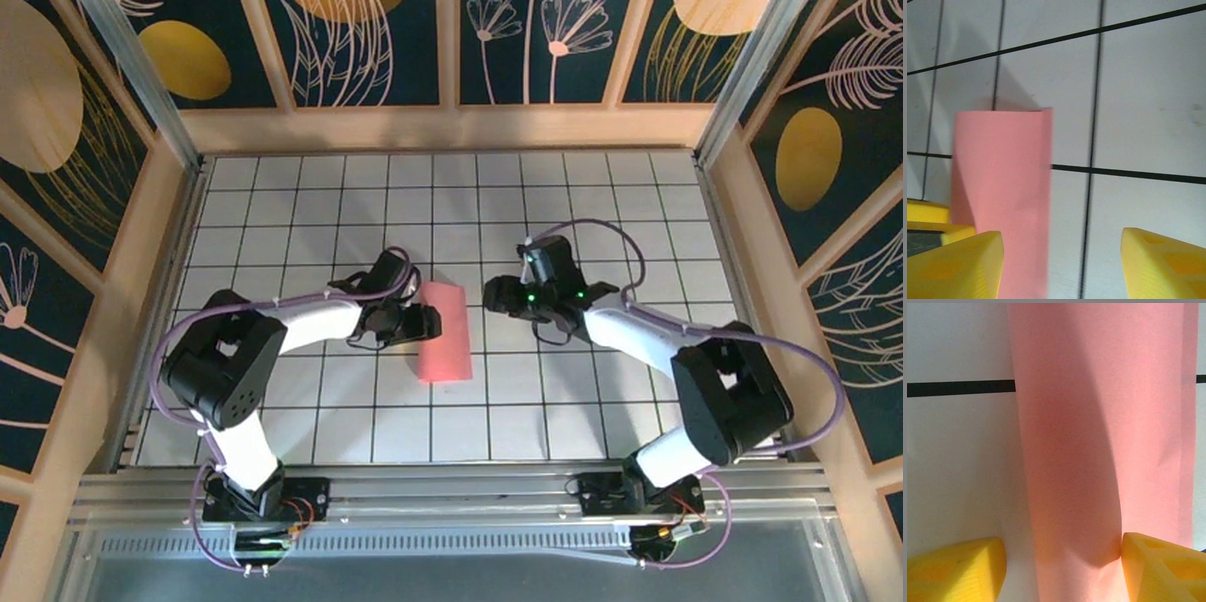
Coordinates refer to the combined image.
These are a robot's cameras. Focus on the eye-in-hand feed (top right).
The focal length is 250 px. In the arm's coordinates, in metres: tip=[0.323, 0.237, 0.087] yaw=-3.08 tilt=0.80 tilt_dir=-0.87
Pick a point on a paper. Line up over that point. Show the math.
Paper: at (1002, 186)
Going straight down, the gripper lands at: (1122, 220)
Error right in the image ≈ -0.101 m
Error up in the image ≈ 0.023 m
Image right, in the arm's axes = (cos(yaw), sin(yaw)) = (cos(-3.08), sin(-3.08)) = (-0.998, -0.062)
Image up, in the arm's axes = (-sin(yaw), cos(yaw)) = (0.062, -0.998)
Move = error right × image right + error up × image up = -0.101 × (-0.998, -0.062) + 0.023 × (0.062, -0.998) = (0.102, -0.017) m
Target = tip + move = (0.323, 0.237) + (0.102, -0.017) = (0.425, 0.220) m
Length of the move = √(0.102² + (-0.017)²) = 0.103 m
Lined up to begin with (within 0.02 m)? 0.103 ≥ 0.02, so no
